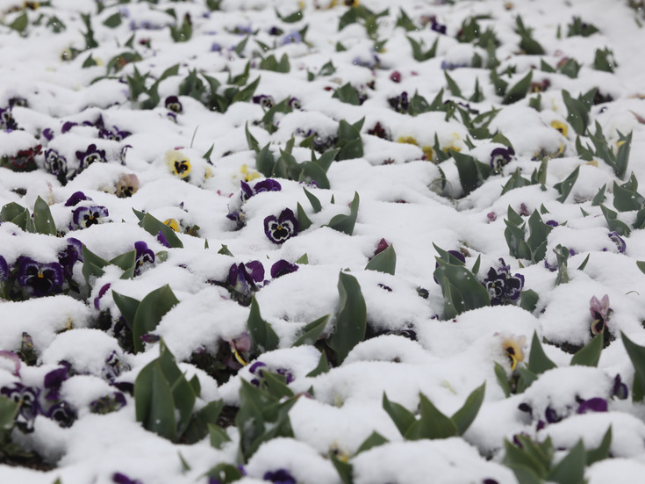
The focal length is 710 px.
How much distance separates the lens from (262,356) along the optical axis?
1.74 m

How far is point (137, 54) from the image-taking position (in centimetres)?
457

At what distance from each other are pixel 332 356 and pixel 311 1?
5017 millimetres

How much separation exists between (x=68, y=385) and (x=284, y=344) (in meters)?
0.53

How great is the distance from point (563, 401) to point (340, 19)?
178 inches

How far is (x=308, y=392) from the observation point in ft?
5.31

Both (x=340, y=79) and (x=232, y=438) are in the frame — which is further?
(x=340, y=79)

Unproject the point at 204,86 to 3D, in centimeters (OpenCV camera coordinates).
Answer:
(-66, -86, 394)

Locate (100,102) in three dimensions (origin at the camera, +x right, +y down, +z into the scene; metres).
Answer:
(-1.18, -0.74, 3.79)

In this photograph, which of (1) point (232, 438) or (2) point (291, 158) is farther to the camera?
(2) point (291, 158)

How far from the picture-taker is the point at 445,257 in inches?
86.5

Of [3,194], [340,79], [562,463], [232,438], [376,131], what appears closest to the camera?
[562,463]

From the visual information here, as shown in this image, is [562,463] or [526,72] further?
[526,72]

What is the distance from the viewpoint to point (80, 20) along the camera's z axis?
18.7ft

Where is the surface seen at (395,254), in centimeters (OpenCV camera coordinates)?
(22, 4, 218)

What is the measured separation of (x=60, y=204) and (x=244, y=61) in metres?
2.30

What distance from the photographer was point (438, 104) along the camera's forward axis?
370cm

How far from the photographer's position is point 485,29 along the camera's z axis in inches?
209

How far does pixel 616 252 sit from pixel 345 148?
129 cm

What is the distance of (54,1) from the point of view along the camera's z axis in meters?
6.21

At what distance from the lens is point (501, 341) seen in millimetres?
1735

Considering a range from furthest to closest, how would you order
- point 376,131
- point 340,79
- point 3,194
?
point 340,79 → point 376,131 → point 3,194

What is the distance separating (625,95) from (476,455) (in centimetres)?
338
